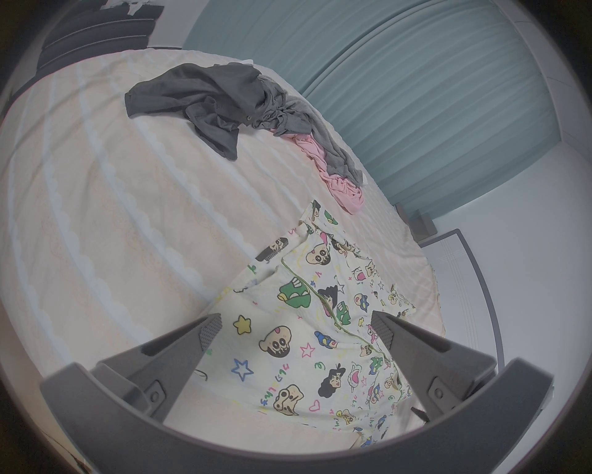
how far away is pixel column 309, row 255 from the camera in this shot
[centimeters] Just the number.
26
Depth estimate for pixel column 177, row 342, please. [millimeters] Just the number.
51
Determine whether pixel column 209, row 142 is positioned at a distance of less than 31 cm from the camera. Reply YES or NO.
YES
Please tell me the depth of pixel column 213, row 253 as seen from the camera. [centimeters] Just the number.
17
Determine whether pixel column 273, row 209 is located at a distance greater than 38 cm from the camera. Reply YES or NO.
NO
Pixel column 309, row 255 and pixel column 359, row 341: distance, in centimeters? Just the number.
20
